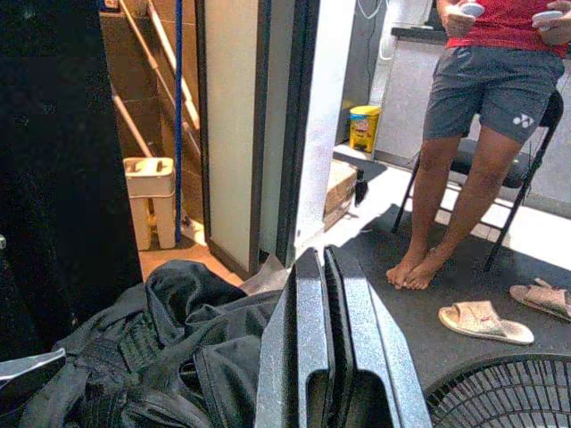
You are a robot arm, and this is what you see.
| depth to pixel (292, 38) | 38 inches |
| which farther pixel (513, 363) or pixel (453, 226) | pixel (453, 226) |
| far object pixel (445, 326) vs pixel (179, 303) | pixel (445, 326) |
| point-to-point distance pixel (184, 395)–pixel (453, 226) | 46 inches |
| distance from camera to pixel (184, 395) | 11 inches |
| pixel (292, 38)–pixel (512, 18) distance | 25 inches |
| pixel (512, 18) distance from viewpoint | 40 inches |
